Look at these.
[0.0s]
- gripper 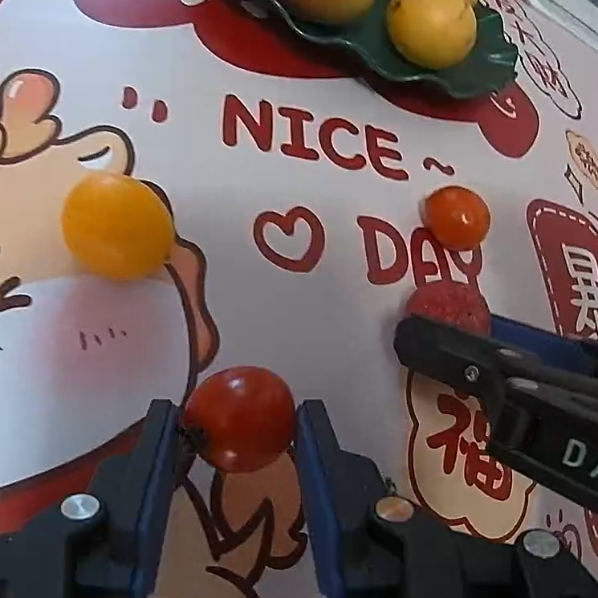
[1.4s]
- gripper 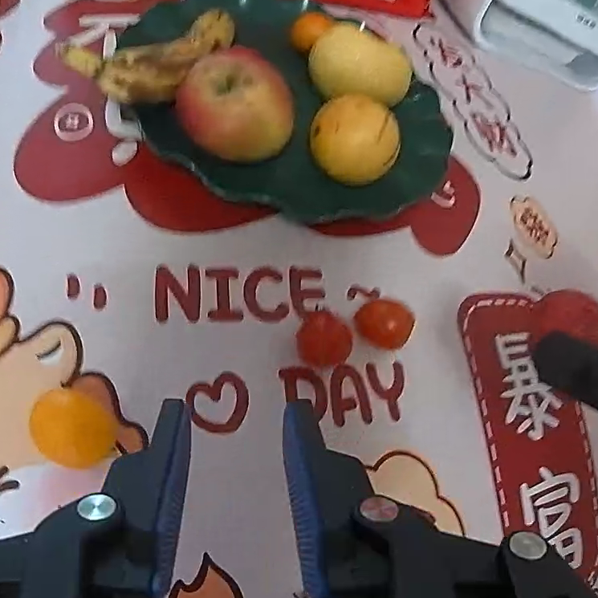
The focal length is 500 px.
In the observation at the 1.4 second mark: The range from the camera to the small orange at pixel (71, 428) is 181 millimeters.
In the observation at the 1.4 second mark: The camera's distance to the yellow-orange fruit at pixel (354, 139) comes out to 258 millimeters.
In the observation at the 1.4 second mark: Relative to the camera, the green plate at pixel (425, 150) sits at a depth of 313 millimeters.
